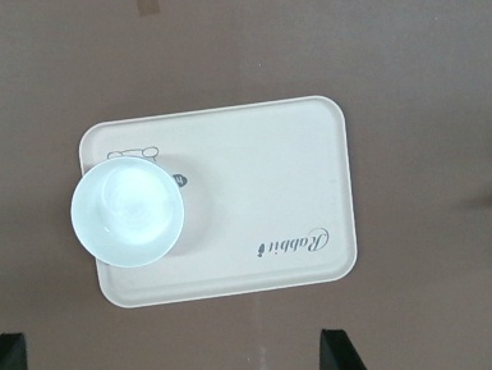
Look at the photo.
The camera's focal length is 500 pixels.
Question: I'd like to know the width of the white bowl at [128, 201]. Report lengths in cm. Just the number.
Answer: 11.8

